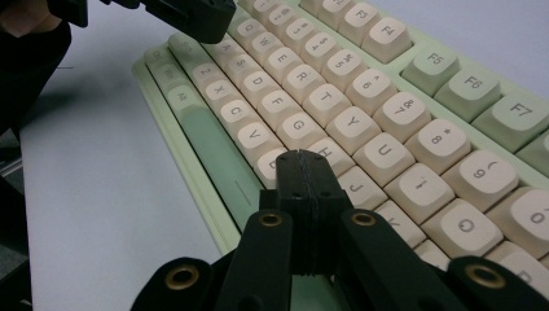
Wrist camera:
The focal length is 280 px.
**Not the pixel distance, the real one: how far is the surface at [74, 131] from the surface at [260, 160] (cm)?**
16

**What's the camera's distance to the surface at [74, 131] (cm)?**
20

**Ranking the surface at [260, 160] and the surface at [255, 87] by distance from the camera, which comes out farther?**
surface at [255, 87]

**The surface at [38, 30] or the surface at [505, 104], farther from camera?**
surface at [38, 30]

